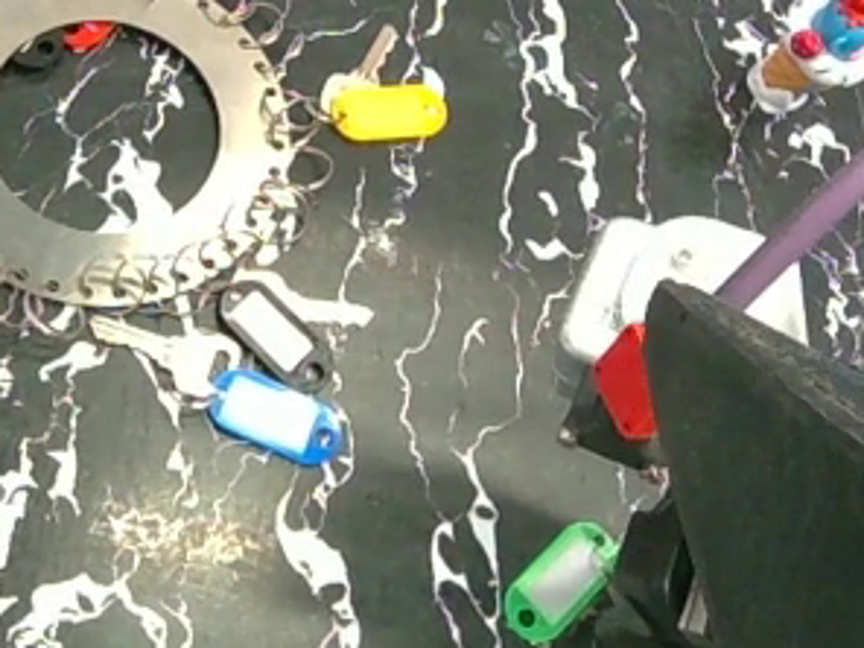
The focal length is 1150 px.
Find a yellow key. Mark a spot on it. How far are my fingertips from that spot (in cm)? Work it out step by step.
Where the fingertips would meet: pixel (308, 309), depth: about 14.9 cm
Yellow key: pixel (407, 109), depth: about 45.4 cm
Forward = object depth - fingertip depth = 45.4 - 14.9 = 30.5 cm
Right of the fingertips: about 3.5 cm
Down from the fingertips: about -4.2 cm
Total distance = sqrt(forward^2 + right^2 + down^2) = sqrt(30.5^2 + 3.5^2 + (-4.2)^2) = 31.0 cm
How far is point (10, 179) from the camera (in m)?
0.410
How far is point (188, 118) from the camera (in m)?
0.438
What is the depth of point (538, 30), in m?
0.497
